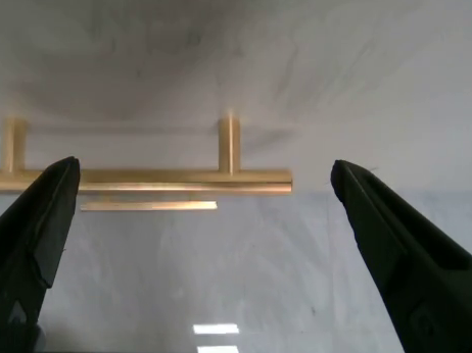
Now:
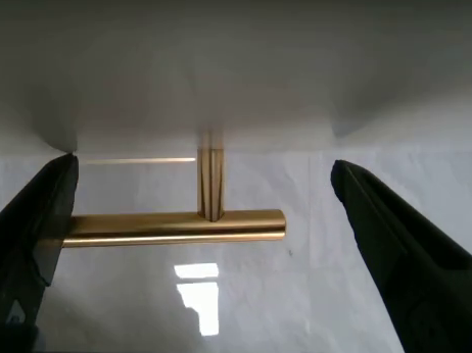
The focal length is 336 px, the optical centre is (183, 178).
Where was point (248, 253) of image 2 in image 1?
[270, 310]
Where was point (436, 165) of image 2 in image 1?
[459, 224]
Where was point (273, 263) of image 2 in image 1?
[296, 322]
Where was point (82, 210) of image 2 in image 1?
[109, 261]
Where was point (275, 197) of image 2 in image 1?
[296, 253]
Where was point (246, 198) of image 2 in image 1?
[267, 253]
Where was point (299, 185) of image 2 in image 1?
[319, 241]
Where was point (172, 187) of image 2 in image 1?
[194, 240]
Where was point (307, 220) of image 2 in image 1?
[329, 278]
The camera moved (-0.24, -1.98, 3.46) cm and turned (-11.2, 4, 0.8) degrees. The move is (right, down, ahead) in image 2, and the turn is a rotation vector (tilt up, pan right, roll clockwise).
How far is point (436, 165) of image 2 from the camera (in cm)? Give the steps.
Match in image 1: (459, 224)
Lens distortion: small
Without the rotation = (459, 224) rotated by (11.2, -4, -0.8) degrees = (420, 154)
Shift in x = 420 - 436 = -16 px
Pixels from centre = 420 - 183 = 237 px
Depth = (focal length × move right - pixels from centre × move ahead) / shift = (336 × (-0.24) - 237 × 3.46) / (-16) = (-80.64 - 820.02) / (-16) = -900.66 / (-16) = 56.3 cm
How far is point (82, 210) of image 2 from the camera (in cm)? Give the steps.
Match in image 1: (109, 261)
Lens distortion: small
Without the rotation = (109, 261) rotated by (11.2, -4, -0.8) degrees = (87, 196)
Shift in y = 196 - 210 = -14 px
Pixels from centre = 196 - 178 = 18 px
Depth = (focal length × move down - pixels from centre × move ahead) / shift = (336 × (-1.98) - 18 × 3.46) / (-14) = (-665.28 - 62.28) / (-14) = -727.56 / (-14) = 52.0 cm
